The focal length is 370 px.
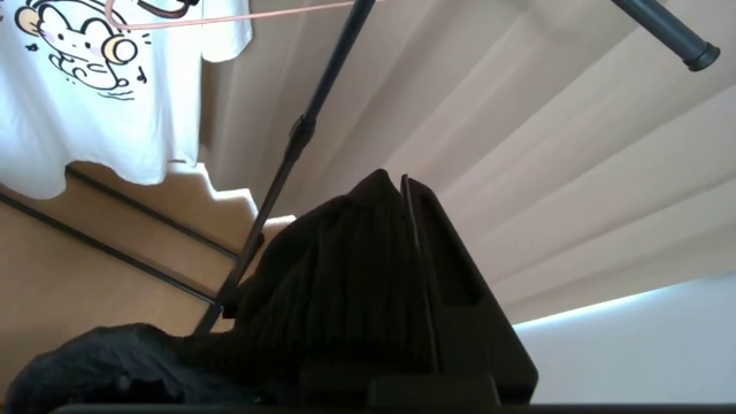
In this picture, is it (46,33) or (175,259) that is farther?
(175,259)

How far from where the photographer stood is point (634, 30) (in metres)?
0.573

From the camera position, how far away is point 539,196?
891 mm

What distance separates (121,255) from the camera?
111.0 cm

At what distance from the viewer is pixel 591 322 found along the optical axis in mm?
1129

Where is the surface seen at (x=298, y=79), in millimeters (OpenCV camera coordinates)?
(-164, -300, 883)

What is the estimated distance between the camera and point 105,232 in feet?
3.677

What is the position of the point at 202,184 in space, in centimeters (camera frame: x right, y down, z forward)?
(-59.0, -8.1, 133.5)

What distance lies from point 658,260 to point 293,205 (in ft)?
3.505

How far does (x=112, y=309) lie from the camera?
104.4 cm

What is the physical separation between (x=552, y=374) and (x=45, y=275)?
150.0 centimetres

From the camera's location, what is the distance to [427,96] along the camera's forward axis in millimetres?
787

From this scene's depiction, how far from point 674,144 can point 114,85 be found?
3.403 feet

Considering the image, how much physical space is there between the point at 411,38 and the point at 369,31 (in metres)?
0.082

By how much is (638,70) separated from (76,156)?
115.1 centimetres

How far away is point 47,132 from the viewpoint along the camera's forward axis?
73.1 centimetres

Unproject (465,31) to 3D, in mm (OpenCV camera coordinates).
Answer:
(172, -312, 665)

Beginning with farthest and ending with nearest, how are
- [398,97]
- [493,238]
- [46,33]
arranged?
[493,238]
[398,97]
[46,33]

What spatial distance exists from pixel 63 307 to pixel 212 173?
1.785ft

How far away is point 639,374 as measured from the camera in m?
0.928

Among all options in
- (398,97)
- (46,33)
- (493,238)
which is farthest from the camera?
(493,238)

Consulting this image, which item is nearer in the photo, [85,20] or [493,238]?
[85,20]

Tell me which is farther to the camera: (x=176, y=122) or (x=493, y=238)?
(x=493, y=238)
